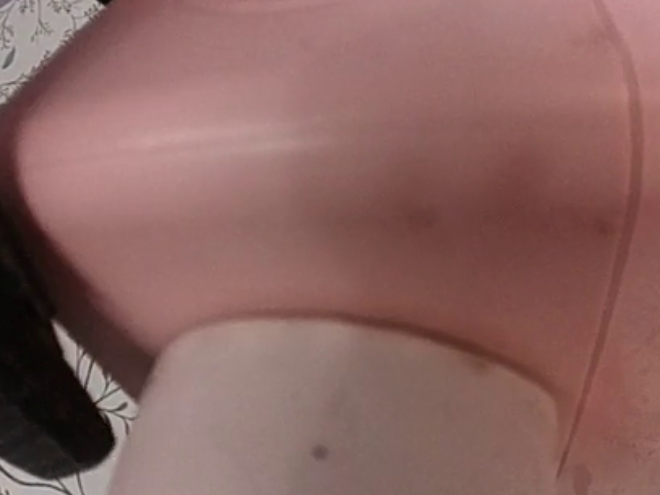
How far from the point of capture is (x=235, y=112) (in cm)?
3.4

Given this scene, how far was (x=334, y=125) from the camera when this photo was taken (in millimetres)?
32

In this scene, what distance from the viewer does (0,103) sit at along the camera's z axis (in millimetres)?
371

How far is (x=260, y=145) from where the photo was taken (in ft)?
0.11

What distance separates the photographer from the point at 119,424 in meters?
0.26
